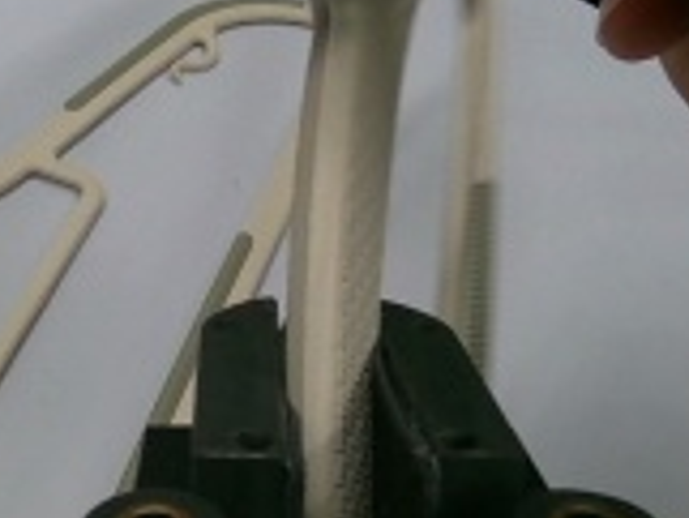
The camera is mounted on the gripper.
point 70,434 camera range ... 23 cm
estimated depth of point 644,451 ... 28 cm
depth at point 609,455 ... 28 cm
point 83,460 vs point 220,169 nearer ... point 83,460
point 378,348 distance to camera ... 9 cm
